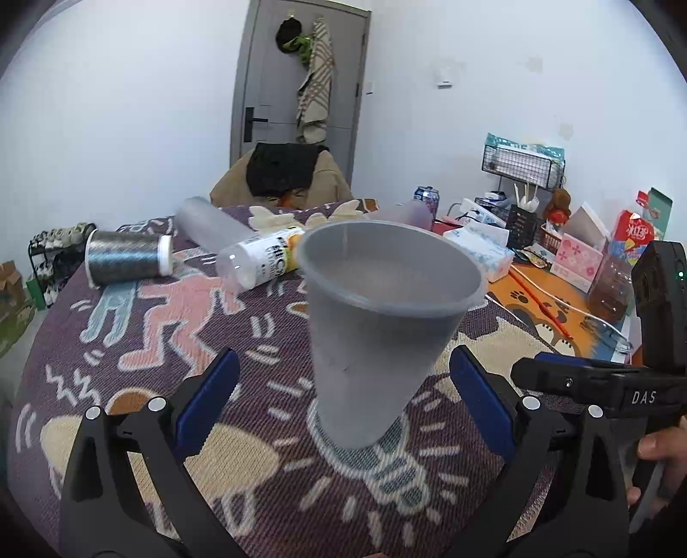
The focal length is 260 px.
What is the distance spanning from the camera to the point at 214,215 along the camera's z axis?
40.5cm

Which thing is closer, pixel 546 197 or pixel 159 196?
pixel 546 197

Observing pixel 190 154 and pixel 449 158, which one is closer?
pixel 449 158

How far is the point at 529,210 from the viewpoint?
1.944 ft

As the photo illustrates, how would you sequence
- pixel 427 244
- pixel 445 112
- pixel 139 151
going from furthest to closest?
pixel 139 151, pixel 445 112, pixel 427 244

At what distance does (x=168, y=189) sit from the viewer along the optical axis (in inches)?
54.29

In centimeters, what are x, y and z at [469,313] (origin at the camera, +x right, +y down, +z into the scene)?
(18.0, 5.5, 34.2)

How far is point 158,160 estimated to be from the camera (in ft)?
4.108

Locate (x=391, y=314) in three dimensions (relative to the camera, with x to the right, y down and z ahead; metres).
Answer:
(0.015, 0.012, 0.081)

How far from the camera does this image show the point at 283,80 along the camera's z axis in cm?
134.7

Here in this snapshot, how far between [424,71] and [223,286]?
144.1 cm

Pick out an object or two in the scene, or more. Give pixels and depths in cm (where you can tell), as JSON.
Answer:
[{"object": "patterned cloth", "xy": [142, 344], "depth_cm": 21.9}, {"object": "silver thread spool", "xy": [127, 258]}, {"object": "labelled bottle", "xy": [262, 262], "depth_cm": 31.7}]

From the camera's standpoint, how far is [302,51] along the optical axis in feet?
4.035

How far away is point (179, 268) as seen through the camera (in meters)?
0.361

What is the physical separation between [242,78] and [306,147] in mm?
904

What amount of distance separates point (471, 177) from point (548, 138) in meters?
0.412

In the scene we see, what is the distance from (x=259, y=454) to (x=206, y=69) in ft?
6.116

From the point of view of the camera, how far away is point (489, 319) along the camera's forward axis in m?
0.329
